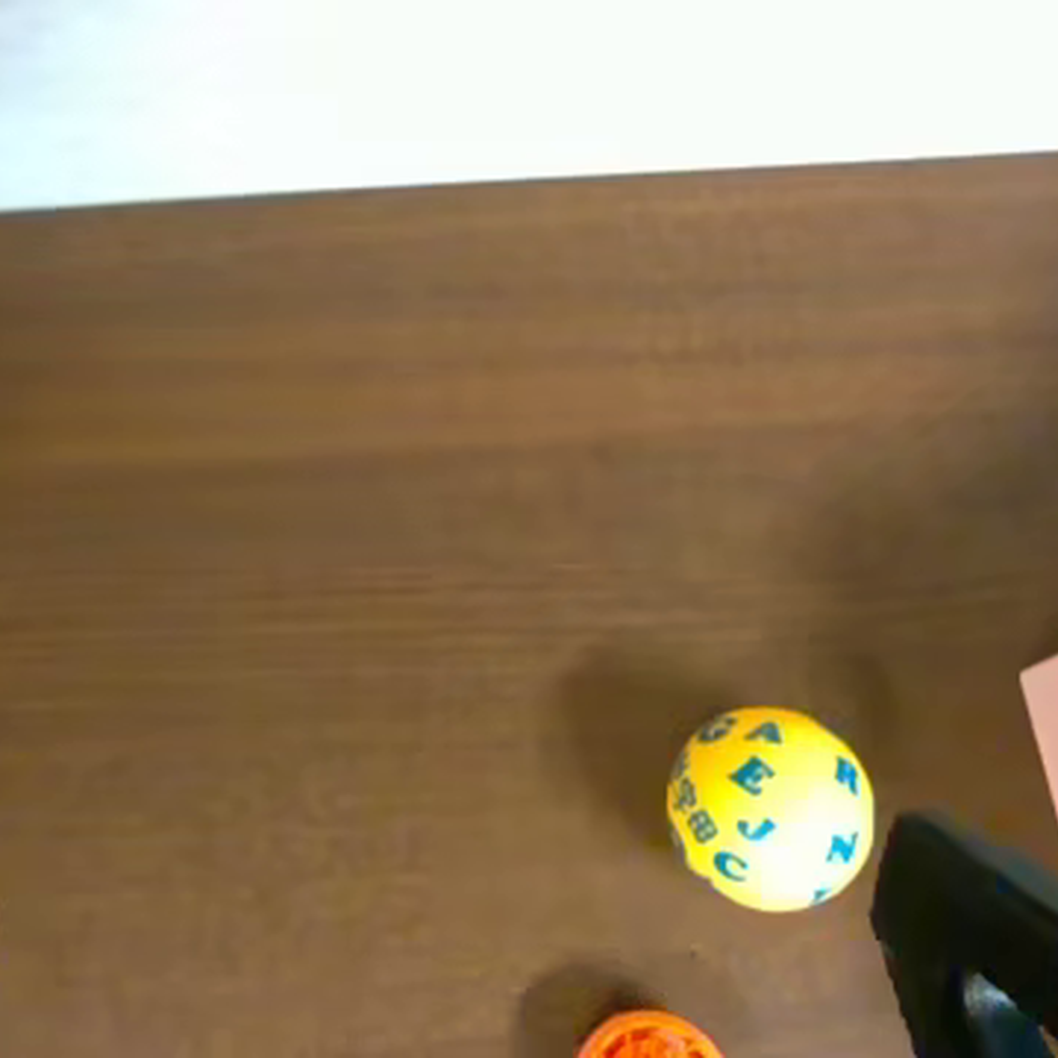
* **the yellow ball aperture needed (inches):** 2.5
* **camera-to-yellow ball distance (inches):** 11.8
